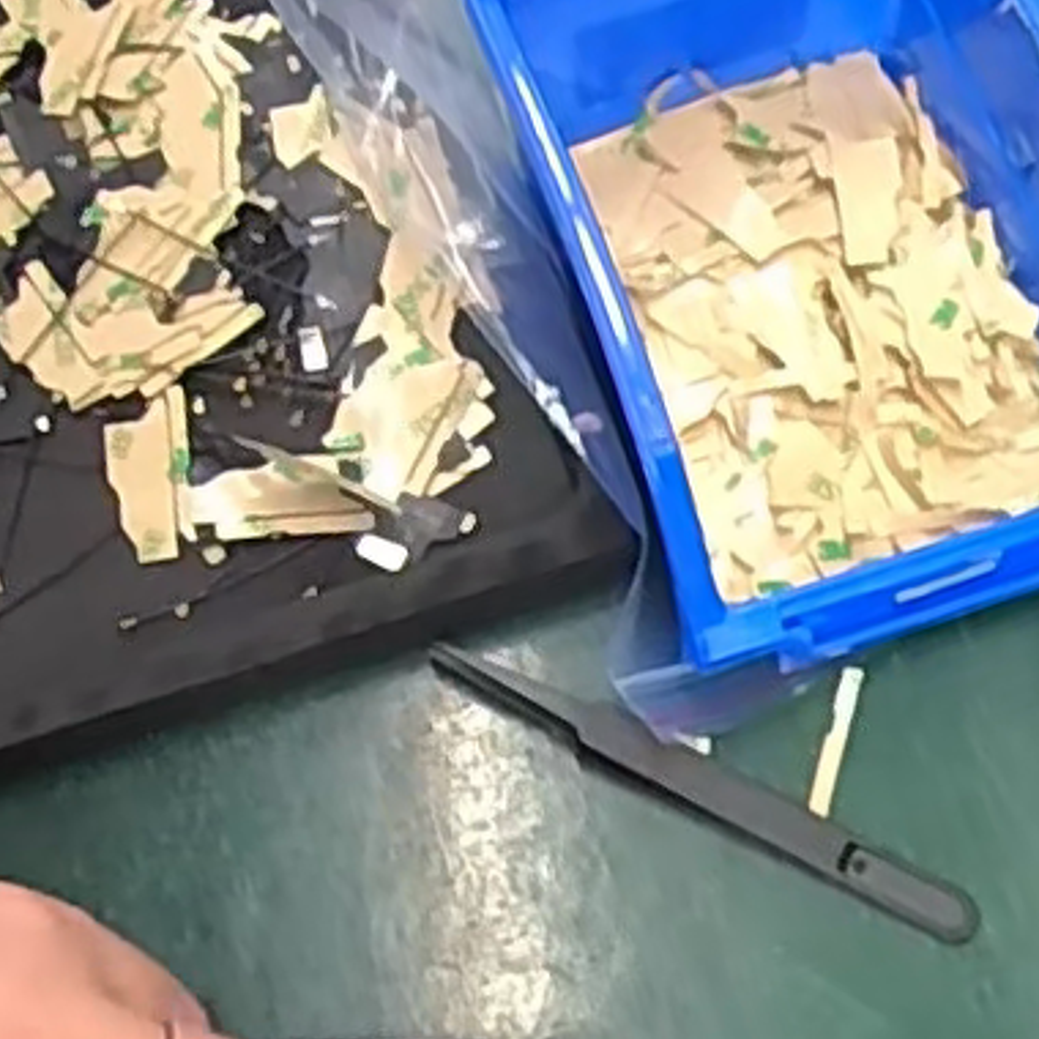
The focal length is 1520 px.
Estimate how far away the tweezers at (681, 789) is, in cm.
29.7
